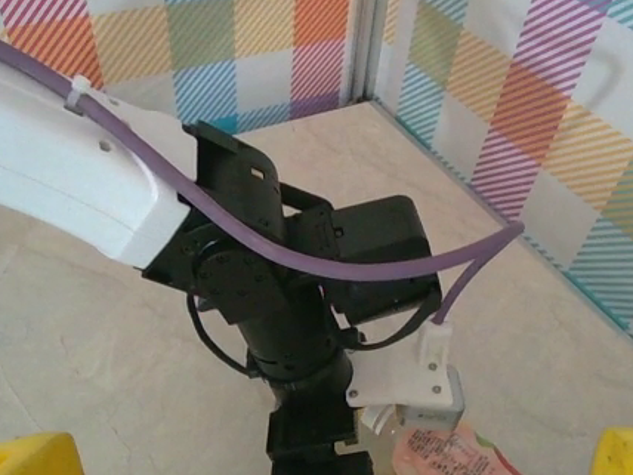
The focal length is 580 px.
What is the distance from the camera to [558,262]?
0.670m

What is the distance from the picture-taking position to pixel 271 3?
0.758 m

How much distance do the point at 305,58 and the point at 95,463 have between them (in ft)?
1.983

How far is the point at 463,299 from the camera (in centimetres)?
60.5

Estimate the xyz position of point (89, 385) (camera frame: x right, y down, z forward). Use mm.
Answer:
(-198, 129, 507)

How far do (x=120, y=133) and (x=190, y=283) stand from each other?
83mm

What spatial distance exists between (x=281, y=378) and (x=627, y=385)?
14.76 inches

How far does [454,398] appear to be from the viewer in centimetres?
37.2

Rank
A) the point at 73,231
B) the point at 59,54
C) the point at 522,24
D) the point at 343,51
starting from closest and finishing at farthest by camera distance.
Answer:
the point at 73,231
the point at 522,24
the point at 59,54
the point at 343,51

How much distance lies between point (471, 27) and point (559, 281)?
12.33 inches

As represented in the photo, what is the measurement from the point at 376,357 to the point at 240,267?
0.141 meters

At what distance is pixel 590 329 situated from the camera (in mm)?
589

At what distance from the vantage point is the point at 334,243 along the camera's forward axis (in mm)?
319

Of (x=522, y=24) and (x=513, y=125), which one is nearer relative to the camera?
(x=522, y=24)

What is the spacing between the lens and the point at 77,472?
0.301 ft

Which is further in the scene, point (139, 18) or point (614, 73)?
point (139, 18)

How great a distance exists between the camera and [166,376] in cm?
51.8

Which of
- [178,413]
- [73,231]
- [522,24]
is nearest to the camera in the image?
[73,231]

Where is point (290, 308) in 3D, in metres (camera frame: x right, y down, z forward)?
(-0.014, 0.038, 0.315)

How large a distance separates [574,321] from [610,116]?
0.209 m

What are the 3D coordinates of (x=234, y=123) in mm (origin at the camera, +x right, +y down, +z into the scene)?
(-120, -167, 855)

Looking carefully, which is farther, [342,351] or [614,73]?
[614,73]

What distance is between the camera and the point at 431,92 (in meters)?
0.782
